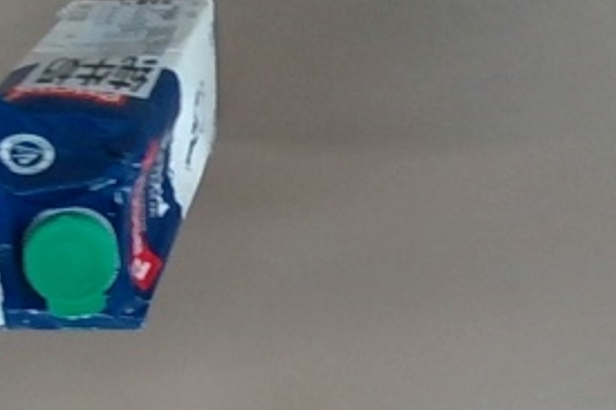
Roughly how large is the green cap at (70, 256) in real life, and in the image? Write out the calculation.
Actual span ≈ 3.7 cm
Opposite edges: (70, 209), (70, 317)
Apparent span = 317 - 209 = 108 px
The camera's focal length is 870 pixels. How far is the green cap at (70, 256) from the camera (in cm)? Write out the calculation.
Depth = focal length · actual span / apparent span = 870 · 3.7 / 108 = 29.8 cm
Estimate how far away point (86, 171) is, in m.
0.291
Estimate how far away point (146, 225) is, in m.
0.328
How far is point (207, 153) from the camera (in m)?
0.444
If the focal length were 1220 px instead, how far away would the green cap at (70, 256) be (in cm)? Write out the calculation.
Depth = focal length · actual span / apparent span = 1220 · 3.7 / 108 = 41.8 cm
